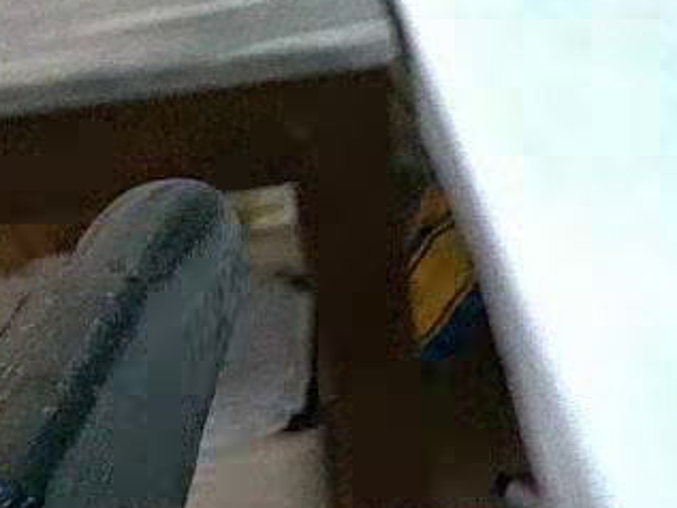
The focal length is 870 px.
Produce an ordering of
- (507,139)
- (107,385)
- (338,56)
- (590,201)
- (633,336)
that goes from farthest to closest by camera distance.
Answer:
(338,56) > (507,139) > (590,201) > (633,336) > (107,385)

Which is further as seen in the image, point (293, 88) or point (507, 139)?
point (293, 88)

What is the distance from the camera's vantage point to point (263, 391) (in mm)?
884

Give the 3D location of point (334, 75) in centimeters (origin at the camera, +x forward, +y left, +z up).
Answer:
(43.0, 0.2, 8.8)

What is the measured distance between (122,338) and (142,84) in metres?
0.37

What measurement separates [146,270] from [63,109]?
14.67 inches

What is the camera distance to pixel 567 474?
20.4 centimetres

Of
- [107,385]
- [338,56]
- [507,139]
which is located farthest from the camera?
[338,56]

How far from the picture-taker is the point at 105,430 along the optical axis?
7.0 centimetres

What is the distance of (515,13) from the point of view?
42.6 cm

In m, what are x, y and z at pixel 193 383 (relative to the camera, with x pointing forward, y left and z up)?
(0.092, 0.014, -0.013)

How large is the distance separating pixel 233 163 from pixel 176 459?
1.285 ft

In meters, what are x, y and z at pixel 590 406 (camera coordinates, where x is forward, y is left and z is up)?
(0.208, -0.061, -0.037)

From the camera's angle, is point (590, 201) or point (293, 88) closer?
point (590, 201)

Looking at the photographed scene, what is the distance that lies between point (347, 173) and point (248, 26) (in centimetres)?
9.6

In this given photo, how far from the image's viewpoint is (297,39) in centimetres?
42.0

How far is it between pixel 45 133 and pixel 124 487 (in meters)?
0.40

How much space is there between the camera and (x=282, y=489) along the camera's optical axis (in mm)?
958

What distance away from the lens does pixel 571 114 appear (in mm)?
329

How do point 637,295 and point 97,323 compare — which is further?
point 637,295

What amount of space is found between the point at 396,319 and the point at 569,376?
13.46 inches

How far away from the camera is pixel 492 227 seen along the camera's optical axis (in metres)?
0.28

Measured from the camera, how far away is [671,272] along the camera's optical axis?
242 millimetres
